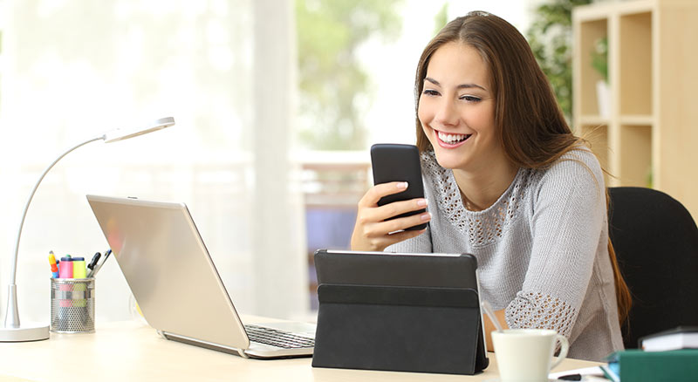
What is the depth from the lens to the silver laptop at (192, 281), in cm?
323.0
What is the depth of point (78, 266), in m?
3.505
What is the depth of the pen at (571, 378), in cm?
294.3
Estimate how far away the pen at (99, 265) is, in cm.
350.5
